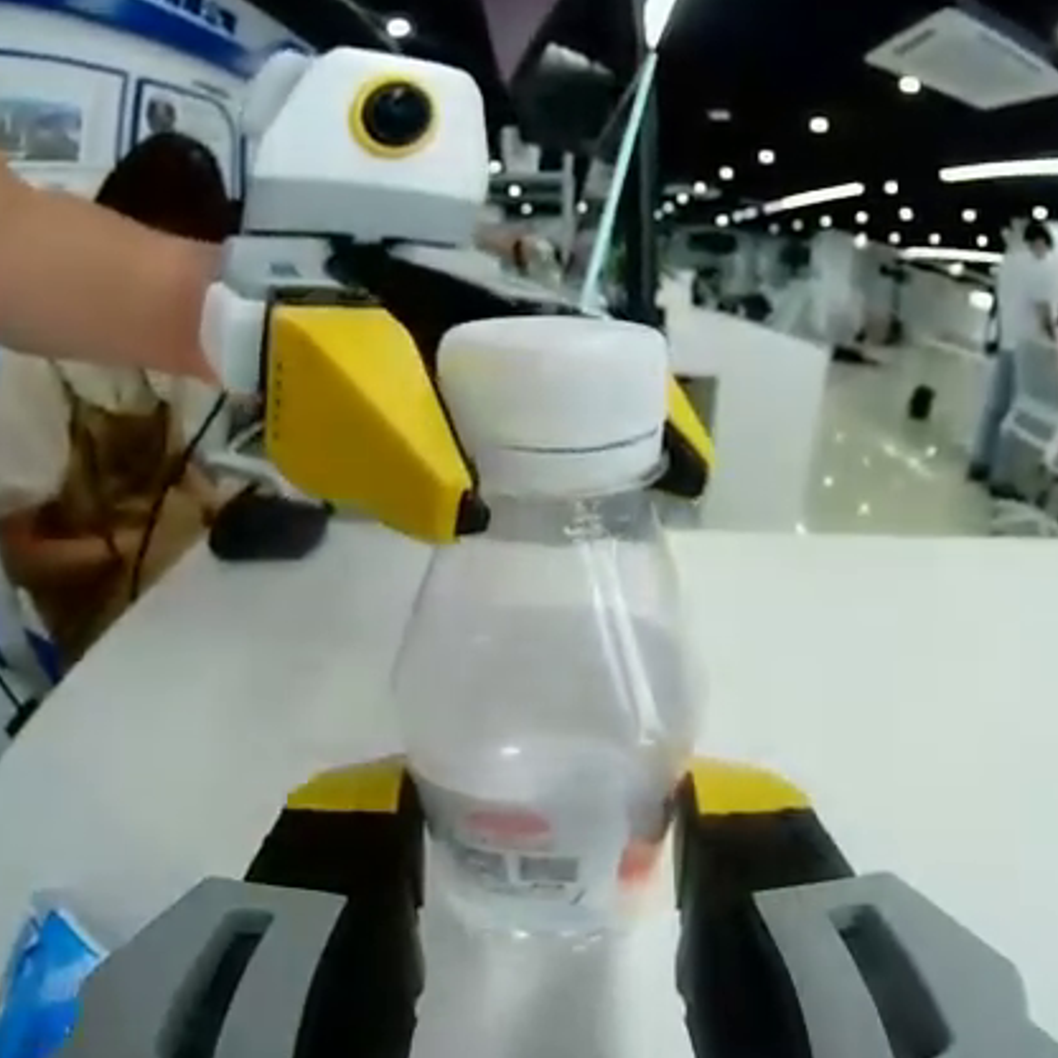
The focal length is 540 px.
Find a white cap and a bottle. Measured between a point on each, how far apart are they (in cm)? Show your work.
White cap: at (558, 398), depth ~ 6.6 cm
Bottle: at (545, 672), depth ~ 7.8 cm
Gap in the image plane ~ 3.8 cm
Depth gap = 7.8 - 6.6 = 1.2 cm
Distance = sqrt(gap in the image plane**2 + depth gap**2) = sqrt(3.8**2 + 1.2**2) = 4.0 cm
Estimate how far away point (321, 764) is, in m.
0.207
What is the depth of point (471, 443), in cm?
7.4
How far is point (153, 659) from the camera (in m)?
0.254
